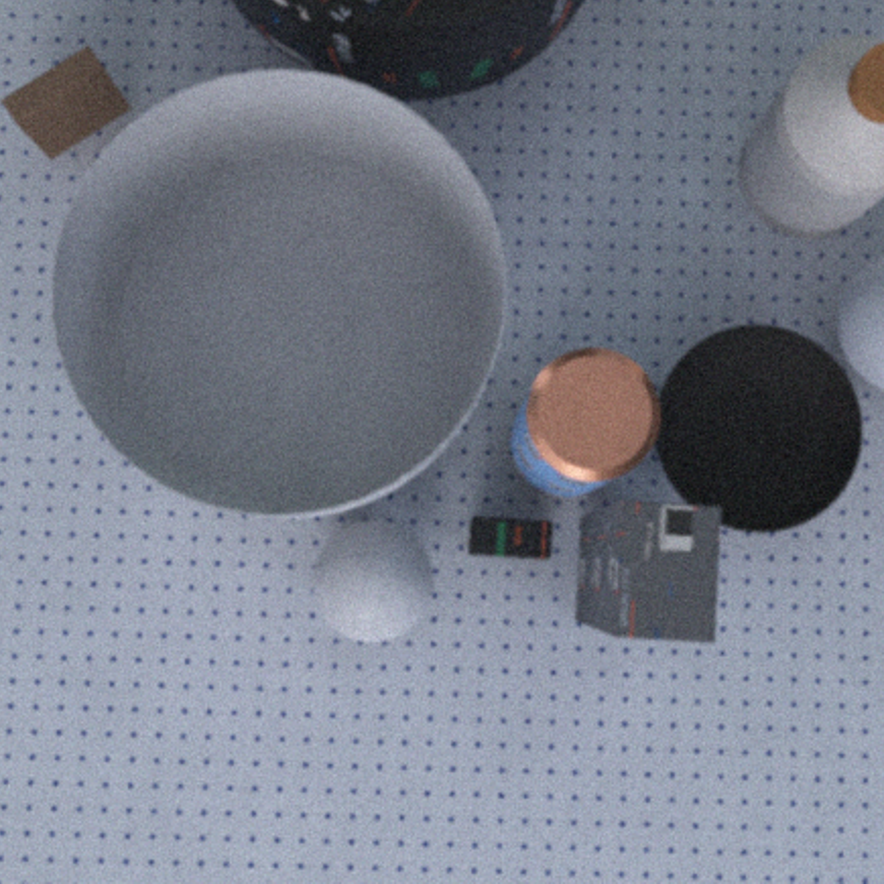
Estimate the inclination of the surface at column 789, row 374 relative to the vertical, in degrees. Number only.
54

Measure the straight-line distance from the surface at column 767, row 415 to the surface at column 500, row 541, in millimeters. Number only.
153

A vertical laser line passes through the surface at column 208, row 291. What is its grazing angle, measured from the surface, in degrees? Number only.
90

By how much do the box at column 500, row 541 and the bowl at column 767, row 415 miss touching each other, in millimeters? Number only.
58

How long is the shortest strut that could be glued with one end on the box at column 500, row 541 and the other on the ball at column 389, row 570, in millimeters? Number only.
17

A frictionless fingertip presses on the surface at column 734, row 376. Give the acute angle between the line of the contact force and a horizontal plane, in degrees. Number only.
61

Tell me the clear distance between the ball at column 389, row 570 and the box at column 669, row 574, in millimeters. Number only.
68

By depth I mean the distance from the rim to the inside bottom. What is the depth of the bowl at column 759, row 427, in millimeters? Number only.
30

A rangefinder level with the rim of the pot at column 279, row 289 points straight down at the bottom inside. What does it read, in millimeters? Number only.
98

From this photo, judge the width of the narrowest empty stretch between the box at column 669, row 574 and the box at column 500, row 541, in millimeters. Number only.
17

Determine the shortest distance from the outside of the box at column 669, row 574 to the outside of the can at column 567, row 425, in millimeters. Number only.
10

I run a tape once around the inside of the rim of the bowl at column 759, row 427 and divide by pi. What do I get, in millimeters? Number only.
94

